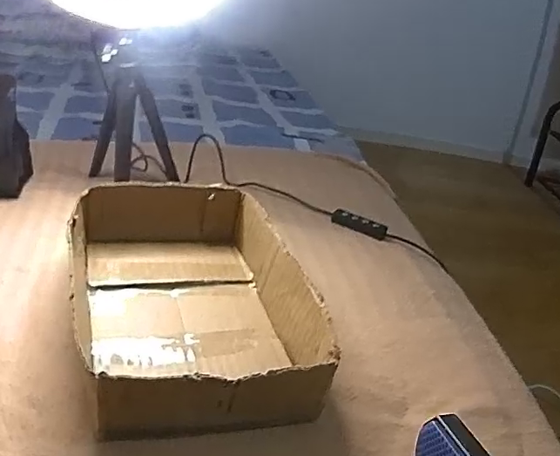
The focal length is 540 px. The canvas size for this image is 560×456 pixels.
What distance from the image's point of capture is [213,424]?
0.333 meters

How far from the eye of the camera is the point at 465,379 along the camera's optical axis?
440 millimetres

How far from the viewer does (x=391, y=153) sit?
2016 mm

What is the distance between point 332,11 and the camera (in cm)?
179.9

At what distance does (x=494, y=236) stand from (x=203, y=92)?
3.167 ft

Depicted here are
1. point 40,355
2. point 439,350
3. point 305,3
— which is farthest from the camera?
point 305,3

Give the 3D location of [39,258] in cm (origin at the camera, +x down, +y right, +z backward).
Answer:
(2.8, -23.1, -48.0)

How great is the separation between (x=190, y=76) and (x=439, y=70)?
3.736 feet

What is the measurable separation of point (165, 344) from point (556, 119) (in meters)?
2.065

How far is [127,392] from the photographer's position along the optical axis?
0.292 m

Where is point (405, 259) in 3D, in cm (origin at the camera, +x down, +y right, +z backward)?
(3.4, 14.5, -60.5)

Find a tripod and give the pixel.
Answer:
(125, 105)

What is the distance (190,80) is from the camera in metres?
1.219

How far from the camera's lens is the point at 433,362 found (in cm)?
45.3

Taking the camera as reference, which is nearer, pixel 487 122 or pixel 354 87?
pixel 354 87

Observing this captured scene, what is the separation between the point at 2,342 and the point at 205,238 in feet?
0.784

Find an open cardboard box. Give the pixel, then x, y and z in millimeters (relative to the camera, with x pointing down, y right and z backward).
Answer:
[203,320], at (77, -63, -440)

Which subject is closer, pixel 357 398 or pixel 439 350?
pixel 357 398

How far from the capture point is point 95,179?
2.137 ft
